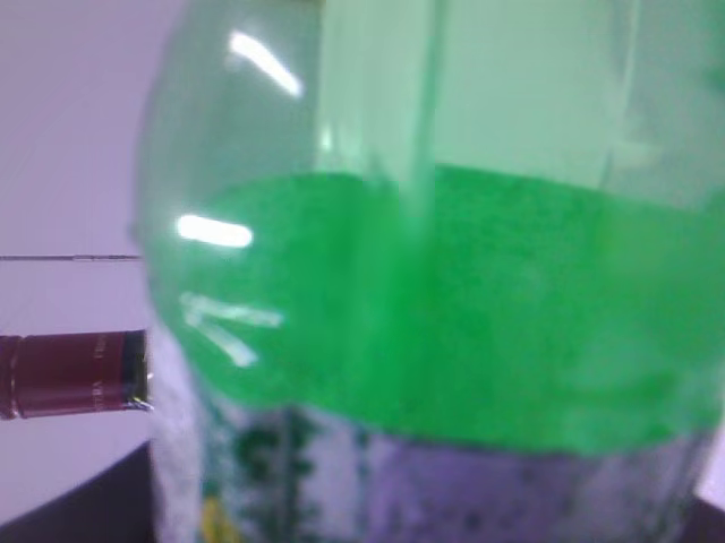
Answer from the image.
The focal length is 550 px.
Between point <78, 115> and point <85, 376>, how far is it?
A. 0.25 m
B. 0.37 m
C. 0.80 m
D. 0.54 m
A.
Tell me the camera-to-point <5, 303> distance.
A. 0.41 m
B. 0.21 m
A.
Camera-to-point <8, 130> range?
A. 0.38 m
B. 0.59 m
A.
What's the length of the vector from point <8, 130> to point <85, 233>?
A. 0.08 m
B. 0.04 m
A.
